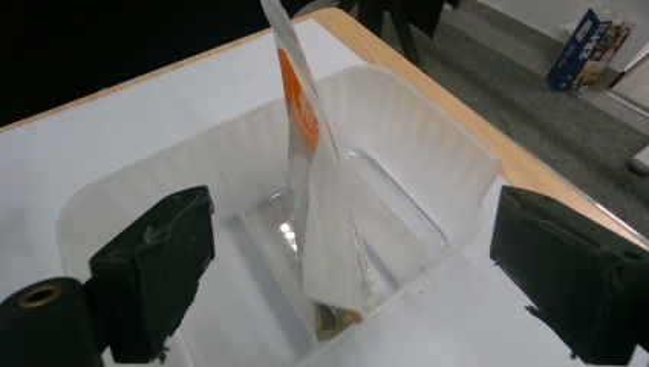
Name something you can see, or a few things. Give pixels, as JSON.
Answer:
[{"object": "white-and-orange pouch", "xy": [326, 201]}]

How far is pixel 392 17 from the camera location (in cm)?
118.2

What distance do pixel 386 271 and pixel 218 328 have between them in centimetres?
12.9

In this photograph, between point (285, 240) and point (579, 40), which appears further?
point (579, 40)

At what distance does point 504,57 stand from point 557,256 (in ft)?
5.191

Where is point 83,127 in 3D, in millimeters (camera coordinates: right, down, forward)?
(-250, -58, 343)

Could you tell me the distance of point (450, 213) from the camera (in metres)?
0.254

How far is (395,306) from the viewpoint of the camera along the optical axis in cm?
24.0

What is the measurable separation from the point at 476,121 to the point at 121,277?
0.376m

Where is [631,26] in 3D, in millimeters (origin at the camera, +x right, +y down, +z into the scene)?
(991, -505, 1070)

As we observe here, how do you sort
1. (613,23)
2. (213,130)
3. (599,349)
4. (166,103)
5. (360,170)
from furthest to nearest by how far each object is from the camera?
(613,23) → (166,103) → (360,170) → (213,130) → (599,349)

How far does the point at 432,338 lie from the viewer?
229 millimetres

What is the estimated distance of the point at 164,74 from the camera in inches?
15.34

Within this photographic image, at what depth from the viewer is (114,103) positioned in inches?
14.27

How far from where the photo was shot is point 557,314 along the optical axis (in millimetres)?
70

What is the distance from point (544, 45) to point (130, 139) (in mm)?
1552

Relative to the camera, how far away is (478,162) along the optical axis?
212 millimetres

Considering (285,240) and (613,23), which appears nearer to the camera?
(285,240)
